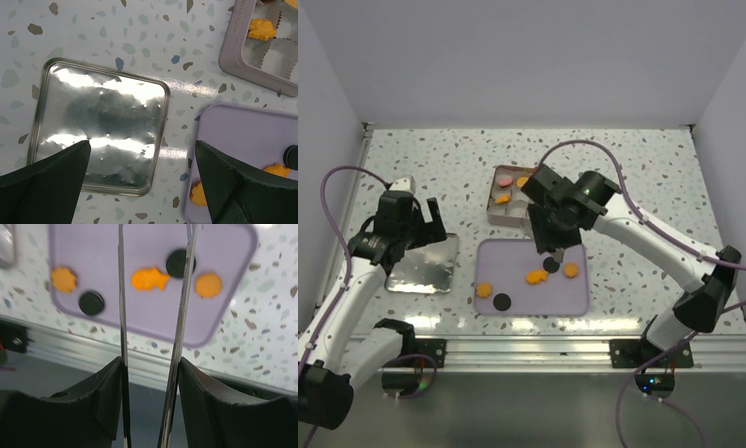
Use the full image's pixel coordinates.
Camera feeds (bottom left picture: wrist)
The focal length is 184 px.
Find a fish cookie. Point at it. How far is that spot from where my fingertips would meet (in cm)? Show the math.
Where the fingertips would meet: at (150, 360), depth ≈ 14.9 cm
Fish cookie: at (150, 279), depth ≈ 29.3 cm
Ahead = object depth − fingertip depth = 29.3 − 14.9 = 14.4 cm
Right of the fingertips ≈ -0.3 cm
Down from the fingertips ≈ -11.3 cm
Straight-line distance = √(ahead² + right² + down²) = √(14.4² + (-0.3)² + (-11.3)²) = 18.3 cm
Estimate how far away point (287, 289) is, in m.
0.30
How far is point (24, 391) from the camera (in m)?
0.49
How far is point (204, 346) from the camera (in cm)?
35.7
